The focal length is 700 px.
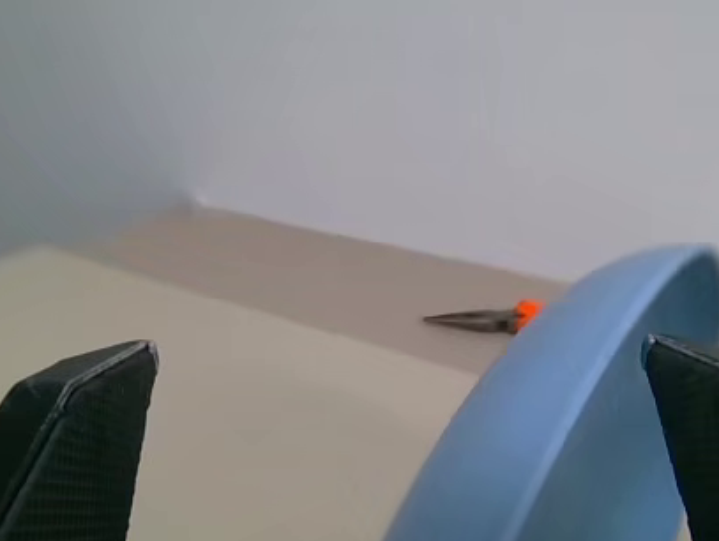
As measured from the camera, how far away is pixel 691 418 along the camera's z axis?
8.9 centimetres

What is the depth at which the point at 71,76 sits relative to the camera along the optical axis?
0.836m

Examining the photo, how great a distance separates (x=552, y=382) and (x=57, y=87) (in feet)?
2.880

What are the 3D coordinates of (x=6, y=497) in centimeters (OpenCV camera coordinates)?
(-3.1, 2.0, 5.9)

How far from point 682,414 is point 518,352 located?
27mm

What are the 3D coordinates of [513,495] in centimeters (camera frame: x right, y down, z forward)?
(2.0, 3.0, 9.1)

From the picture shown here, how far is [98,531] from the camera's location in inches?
2.97

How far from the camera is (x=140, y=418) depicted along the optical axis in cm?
9.3

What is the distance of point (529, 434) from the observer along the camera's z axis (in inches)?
3.81

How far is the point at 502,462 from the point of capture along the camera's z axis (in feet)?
0.309

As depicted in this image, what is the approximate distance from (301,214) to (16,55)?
0.424m

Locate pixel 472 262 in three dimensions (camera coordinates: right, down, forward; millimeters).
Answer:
(106, -7, 668)

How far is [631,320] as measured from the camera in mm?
114

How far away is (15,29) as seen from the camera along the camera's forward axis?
84.5 centimetres

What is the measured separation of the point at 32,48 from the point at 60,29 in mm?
52

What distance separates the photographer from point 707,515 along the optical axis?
3.33 inches
